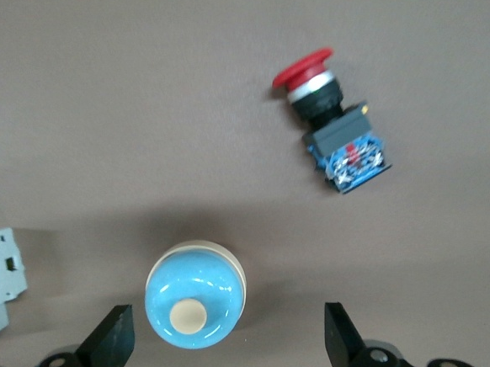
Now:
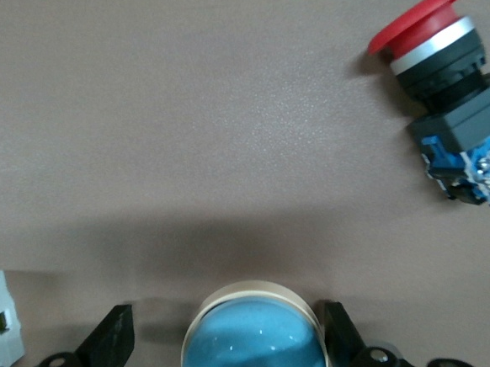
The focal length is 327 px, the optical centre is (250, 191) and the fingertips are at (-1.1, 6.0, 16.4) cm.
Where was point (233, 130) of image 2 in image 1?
[183, 133]
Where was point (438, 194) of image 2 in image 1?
[321, 185]
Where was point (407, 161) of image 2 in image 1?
[301, 160]
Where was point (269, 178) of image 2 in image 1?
[206, 168]
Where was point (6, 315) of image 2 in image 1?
[14, 259]
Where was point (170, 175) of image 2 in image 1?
[137, 163]
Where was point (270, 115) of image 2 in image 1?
[208, 124]
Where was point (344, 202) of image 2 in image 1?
[258, 187]
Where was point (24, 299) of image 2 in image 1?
[28, 249]
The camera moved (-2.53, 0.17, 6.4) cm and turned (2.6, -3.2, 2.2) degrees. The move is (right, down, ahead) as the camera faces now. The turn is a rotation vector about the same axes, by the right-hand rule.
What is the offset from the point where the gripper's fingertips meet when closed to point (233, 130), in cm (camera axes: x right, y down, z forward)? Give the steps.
Match in image 1: (183, 133)
Lens distortion: small
With the camera's turn undone = (183, 133) rotated by (-2.6, 3.2, -2.2) degrees = (200, 151)
Shift in x = 200 − 233 = -33 px
Pixels from centre = 200 − 250 = -50 px
Depth = (focal length × move right − pixels from centre × move ahead) / shift = (327 × (-2.53) − (-50) × 6.4) / (-33) = (-827.31 − (-320)) / (-33) = -507.31 / (-33) = 15.4 cm
Right of the camera = (x − centre x) × depth / focal length = (233 − 250) × 15.4 / 327 = -0.8 cm
Down from the camera = (y − centre y) × depth / focal length = (130 − 191) × 15.4 / 327 = -2.9 cm
From the fingertips = (right, down, depth) − fingertips = (-0.8, -2.9, 15.4) − (-1.1, 6.0, 16.4) = (0.3, -8.9, -1.0) cm
Between the fingers? no
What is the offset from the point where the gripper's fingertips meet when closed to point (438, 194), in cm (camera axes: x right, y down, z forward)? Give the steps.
Match in image 1: (321, 185)
Lens distortion: small
With the camera's turn undone = (321, 185) rotated by (-2.6, 3.2, -2.2) degrees = (340, 197)
Shift in x = 340 − 438 = -98 px
Pixels from centre = 340 − 250 = 90 px
Depth = (focal length × move right − pixels from centre × move ahead) / shift = (327 × (-2.53) − 90 × 6.4) / (-98) = (-827.31 − 576) / (-98) = -1403.31 / (-98) = 14.3 cm
Right of the camera = (x − centre x) × depth / focal length = (438 − 250) × 14.3 / 327 = 8.2 cm
Down from the camera = (y − centre y) × depth / focal length = (194 − 191) × 14.3 / 327 = 0.1 cm
From the fingertips = (right, down, depth) − fingertips = (8.2, 0.1, 14.3) − (-1.1, 6.0, 16.4) = (9.3, -5.9, -2.1) cm
Between the fingers? no
